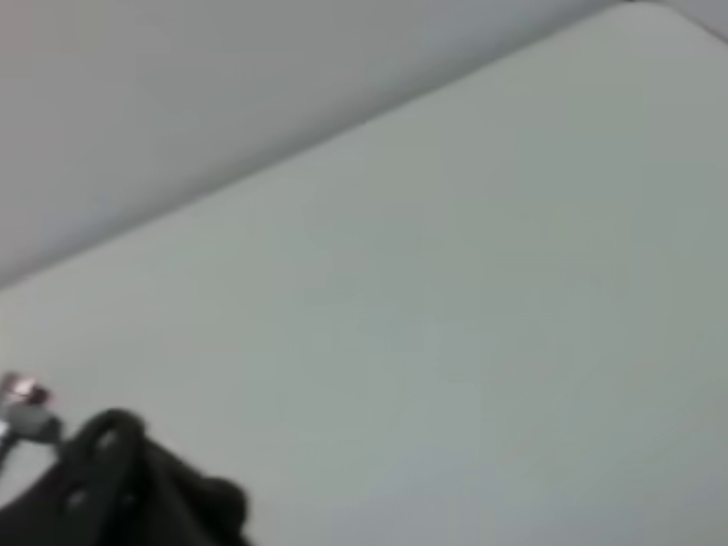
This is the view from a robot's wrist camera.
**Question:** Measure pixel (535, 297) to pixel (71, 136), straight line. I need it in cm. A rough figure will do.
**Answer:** 25 cm.

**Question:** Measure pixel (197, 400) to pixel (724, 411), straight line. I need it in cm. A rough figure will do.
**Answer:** 23 cm.

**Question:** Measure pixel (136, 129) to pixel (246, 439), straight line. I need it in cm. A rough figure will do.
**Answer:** 20 cm.

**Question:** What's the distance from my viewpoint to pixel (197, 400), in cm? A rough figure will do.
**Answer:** 63 cm.

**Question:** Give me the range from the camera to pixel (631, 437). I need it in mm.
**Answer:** 532 mm.

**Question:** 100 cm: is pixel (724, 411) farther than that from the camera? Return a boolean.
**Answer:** False

